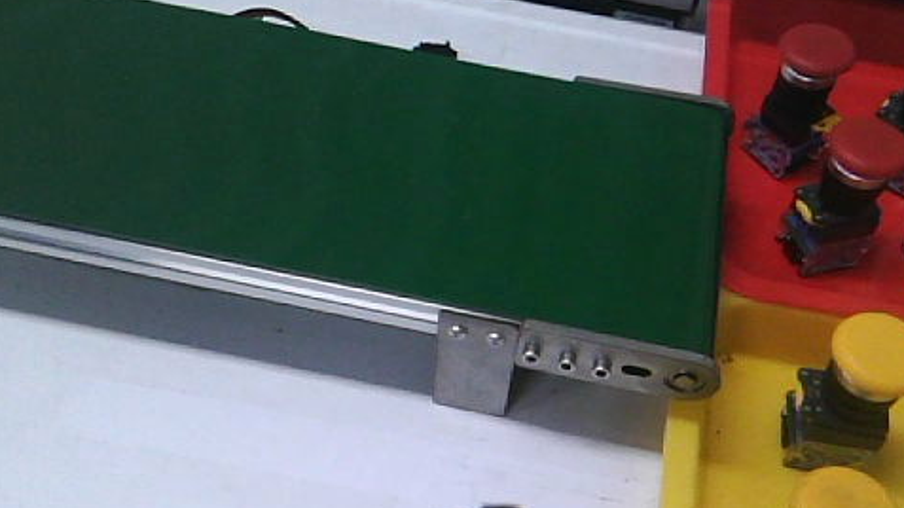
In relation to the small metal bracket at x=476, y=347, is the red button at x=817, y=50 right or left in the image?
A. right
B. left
A.
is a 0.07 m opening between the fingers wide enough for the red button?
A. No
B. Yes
B.
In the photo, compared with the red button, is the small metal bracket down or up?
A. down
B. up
A.
